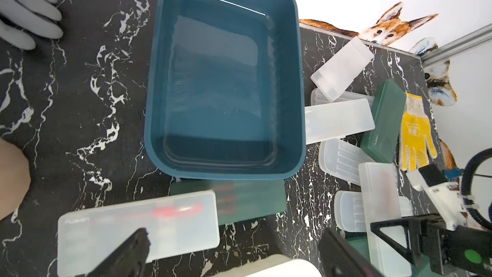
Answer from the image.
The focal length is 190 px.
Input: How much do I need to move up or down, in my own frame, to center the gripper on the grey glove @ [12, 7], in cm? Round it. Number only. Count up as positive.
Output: 11
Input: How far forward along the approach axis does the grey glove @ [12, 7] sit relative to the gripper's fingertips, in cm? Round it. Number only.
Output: 24
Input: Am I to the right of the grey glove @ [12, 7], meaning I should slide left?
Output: yes
